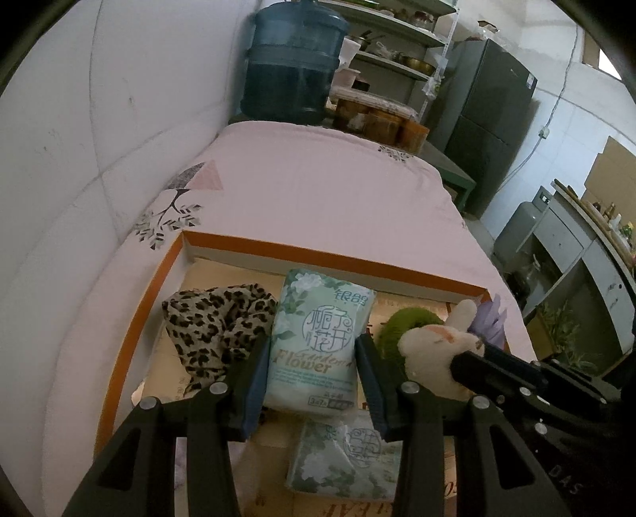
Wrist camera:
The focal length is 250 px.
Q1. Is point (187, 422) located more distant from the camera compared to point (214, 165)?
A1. Nope.

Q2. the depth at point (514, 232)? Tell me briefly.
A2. It's roughly 110.5 centimeters from the lens.

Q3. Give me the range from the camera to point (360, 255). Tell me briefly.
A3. Around 25.2 centimeters.

